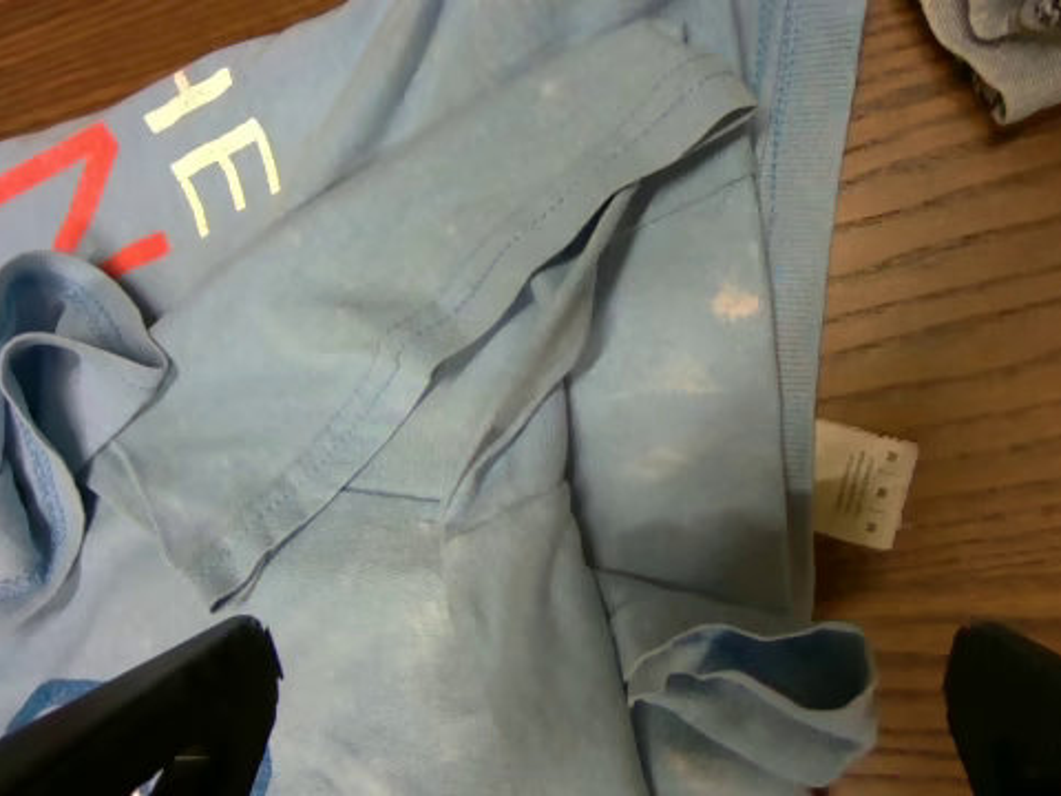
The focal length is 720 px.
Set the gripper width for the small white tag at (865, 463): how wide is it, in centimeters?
Looks like 2.1 centimeters.

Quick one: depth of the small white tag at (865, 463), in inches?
Around 6.7 inches.

